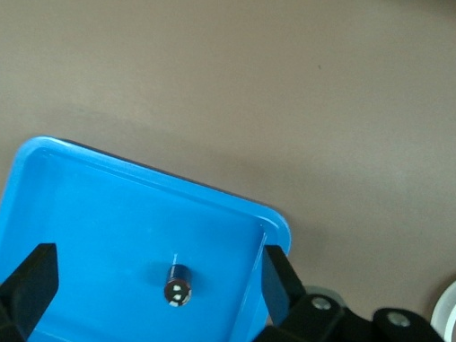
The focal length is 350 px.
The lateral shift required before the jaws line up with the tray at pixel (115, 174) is 2.8 in left.
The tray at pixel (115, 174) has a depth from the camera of 16.9 in.
